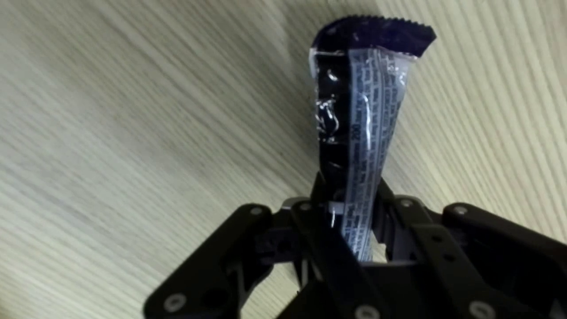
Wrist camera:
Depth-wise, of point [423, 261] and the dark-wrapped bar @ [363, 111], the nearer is point [423, 261].
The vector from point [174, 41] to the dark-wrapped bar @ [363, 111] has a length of eight centimetres.
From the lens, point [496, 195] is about twenty centimetres away.
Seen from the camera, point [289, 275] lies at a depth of twenty centimetres.
